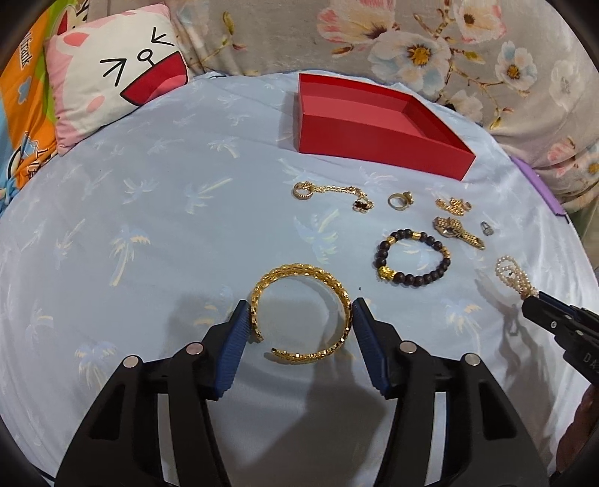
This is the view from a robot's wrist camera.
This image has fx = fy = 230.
If you measured straight from the empty red box at (374, 131) to the spot at pixel (280, 121) with a ruler, what would you get? (in inches)
approx 5.8 inches
Need to know the nearer one: the empty red box at (374, 131) or the spot at pixel (113, 217).
Looks like the spot at pixel (113, 217).
the camera and the spot at pixel (236, 182) less than 4 inches apart? Reply YES or NO.
NO
Need to know if the spot at pixel (125, 301) is further from the camera than the spot at pixel (148, 173). Reply YES or NO.
NO
Ranking the spot at pixel (112, 184) and the spot at pixel (280, 121) by distance from the camera, which comes out farther?
It's the spot at pixel (280, 121).
Estimate the camera's range to the spot at pixel (292, 129). (in inches)
About 11.3 inches.
How distant is the spot at pixel (292, 129) from the spot at pixel (112, 184)? (in inches)
Estimated: 9.4 inches.
